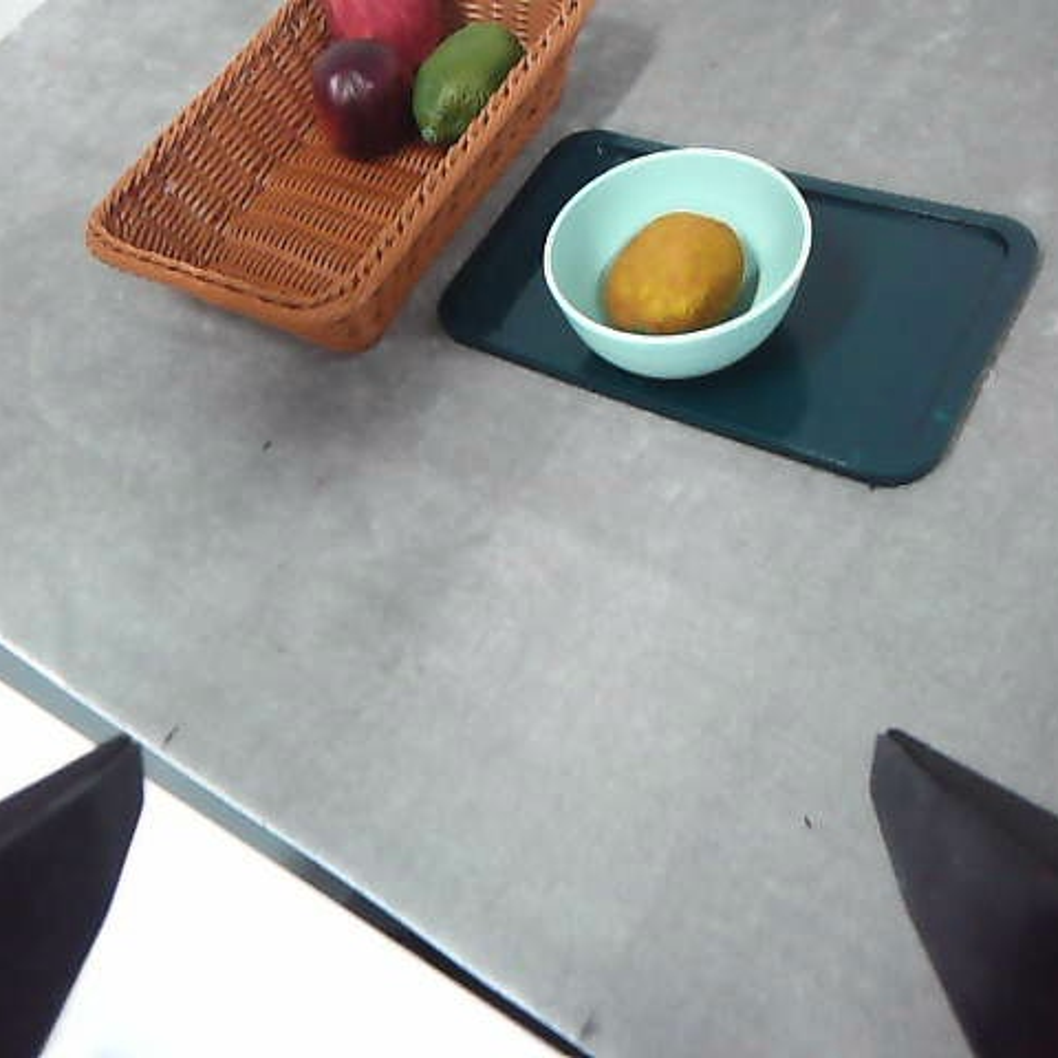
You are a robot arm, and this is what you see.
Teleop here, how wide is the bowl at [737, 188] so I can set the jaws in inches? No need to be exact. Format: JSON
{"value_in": 5}

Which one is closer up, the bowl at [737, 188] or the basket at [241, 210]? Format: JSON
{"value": "bowl"}

